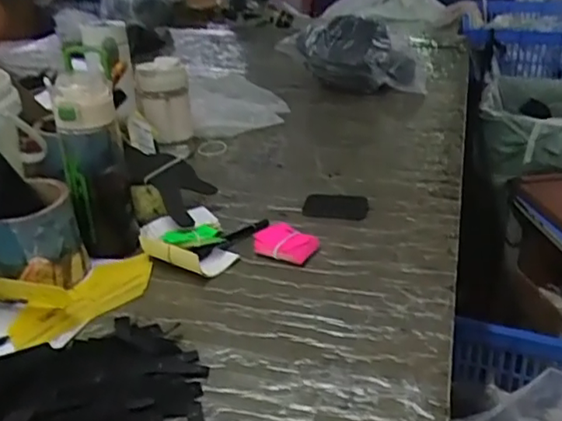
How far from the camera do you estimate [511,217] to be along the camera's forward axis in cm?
134.4

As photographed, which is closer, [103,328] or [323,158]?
[103,328]

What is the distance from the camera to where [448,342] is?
1.887ft

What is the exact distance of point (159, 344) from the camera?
58.8cm

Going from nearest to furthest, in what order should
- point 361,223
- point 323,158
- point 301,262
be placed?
point 301,262, point 361,223, point 323,158

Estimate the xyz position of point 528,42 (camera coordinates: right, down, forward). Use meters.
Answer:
(0.794, -0.541, 1.898)

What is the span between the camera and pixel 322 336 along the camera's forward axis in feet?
1.963

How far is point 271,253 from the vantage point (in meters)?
0.731

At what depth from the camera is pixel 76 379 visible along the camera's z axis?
1.696 feet

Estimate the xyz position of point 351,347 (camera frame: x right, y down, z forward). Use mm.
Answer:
(69, 133, 580)

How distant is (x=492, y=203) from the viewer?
142.7 cm

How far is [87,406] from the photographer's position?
19.05 inches

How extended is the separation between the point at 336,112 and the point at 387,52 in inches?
7.97

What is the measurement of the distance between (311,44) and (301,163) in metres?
0.387

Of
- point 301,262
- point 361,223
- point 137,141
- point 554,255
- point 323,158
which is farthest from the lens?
point 554,255

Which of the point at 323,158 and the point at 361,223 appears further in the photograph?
the point at 323,158

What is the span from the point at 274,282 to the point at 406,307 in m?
0.153

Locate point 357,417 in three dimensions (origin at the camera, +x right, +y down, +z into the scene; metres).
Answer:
(0.064, 0.173, 0.502)

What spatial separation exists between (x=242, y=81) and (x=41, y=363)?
940 millimetres

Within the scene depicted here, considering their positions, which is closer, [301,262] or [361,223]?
[301,262]

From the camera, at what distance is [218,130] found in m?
1.101

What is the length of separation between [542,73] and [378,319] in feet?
4.896

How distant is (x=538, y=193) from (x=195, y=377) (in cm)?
105.6
